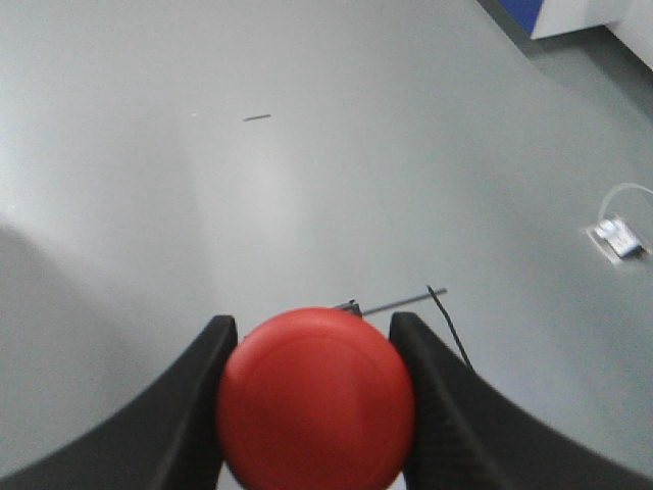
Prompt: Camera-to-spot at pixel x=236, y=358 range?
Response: around 10 cm

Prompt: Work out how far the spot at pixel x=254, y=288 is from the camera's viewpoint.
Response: around 120 cm

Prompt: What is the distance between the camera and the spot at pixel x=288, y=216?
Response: around 130 cm

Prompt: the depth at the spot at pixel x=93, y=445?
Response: around 7 cm

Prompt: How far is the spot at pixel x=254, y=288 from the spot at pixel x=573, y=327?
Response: around 75 cm

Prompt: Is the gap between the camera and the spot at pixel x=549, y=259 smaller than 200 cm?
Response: yes

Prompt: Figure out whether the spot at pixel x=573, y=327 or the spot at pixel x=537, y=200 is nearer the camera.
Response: the spot at pixel x=573, y=327

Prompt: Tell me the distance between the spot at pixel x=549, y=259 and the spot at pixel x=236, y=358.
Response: around 135 cm

